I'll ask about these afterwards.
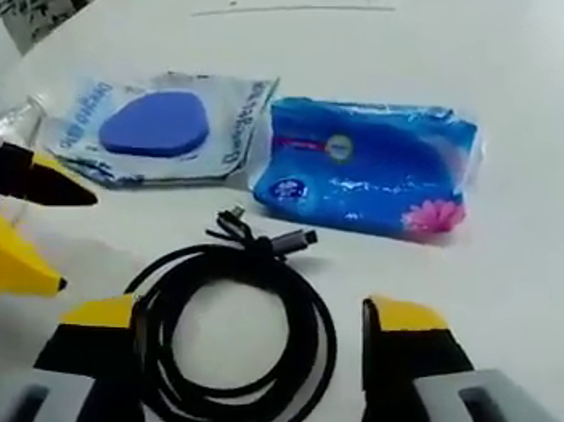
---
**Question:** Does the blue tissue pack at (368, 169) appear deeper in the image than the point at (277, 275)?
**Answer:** Yes

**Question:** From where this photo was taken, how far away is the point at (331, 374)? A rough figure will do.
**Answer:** It's roughly 15 centimeters from the lens.

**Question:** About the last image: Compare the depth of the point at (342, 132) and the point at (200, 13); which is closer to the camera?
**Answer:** It looks like the point at (342, 132) is nearer.

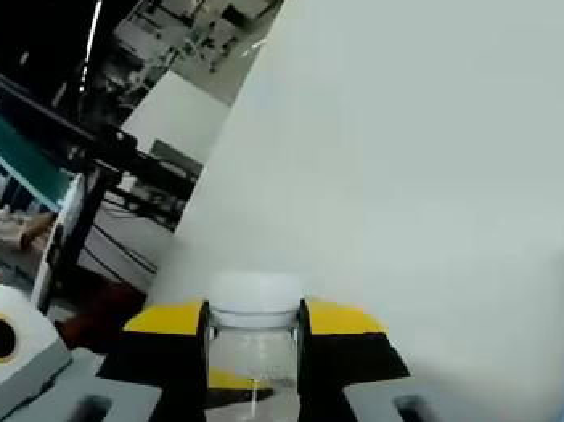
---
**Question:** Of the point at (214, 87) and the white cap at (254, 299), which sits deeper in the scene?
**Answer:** The point at (214, 87) sits farther back.

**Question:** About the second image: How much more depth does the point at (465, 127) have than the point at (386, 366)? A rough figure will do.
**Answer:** 9 centimeters farther.

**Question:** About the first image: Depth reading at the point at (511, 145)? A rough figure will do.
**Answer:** Approximately 21 centimeters.

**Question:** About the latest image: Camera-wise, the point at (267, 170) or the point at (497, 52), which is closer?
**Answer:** The point at (497, 52).

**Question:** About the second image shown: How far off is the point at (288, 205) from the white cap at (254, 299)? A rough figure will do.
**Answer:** I get 17 centimeters.

